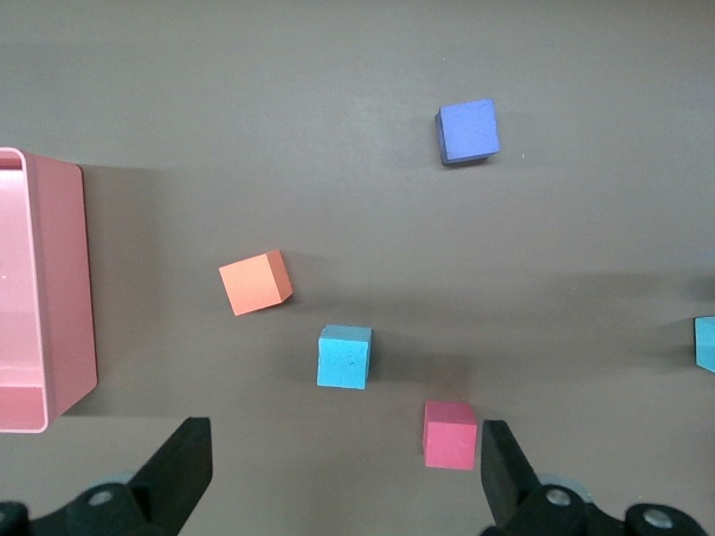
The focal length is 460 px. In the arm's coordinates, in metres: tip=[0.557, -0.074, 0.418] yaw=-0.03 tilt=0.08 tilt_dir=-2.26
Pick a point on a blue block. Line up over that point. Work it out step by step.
Blue block: pixel (343, 346)
Where the gripper would land: (385, 256)
Offset right in the picture ≈ -0.049 m
Offset up in the picture ≈ -0.097 m
Picture right, in the arm's axes = (cos(yaw), sin(yaw)) = (cos(-0.03), sin(-0.03)) = (1.000, -0.030)
Picture up, in the arm's axes = (-sin(yaw), cos(yaw)) = (0.030, 1.000)
Move = offset right × picture right + offset up × picture up = -0.049 × (1.000, -0.030) + (-0.097) × (0.030, 1.000) = (-0.052, -0.096) m
New position = tip + move = (0.557, -0.074) + (-0.052, -0.096) = (0.505, -0.170) m
Distance to move = √((-0.052)² + (-0.096)²) = 0.109 m
Lined up before moving (within 0.02 m)? 0.109 ≥ 0.02, so no
